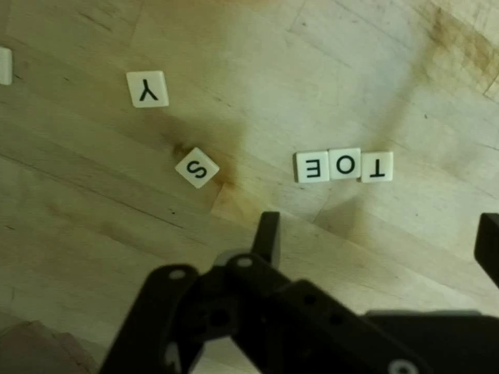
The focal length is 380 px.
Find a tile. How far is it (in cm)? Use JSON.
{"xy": [197, 168], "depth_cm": 22.1}
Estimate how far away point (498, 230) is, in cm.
14.4
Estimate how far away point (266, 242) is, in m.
0.130
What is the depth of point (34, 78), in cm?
20.1
